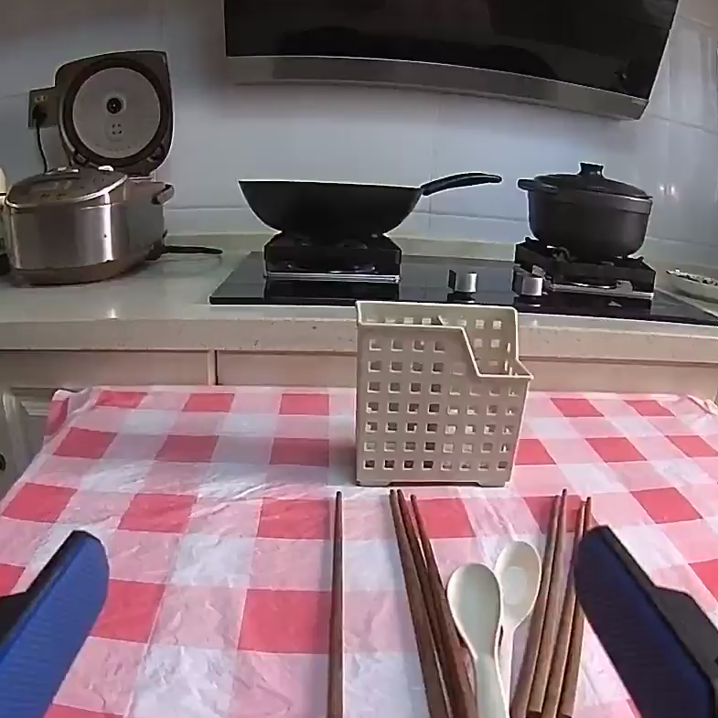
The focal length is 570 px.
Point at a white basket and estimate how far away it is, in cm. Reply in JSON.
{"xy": [443, 380], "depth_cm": 45.6}
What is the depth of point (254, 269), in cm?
93.0
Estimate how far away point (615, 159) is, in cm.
117.0
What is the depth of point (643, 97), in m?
1.006
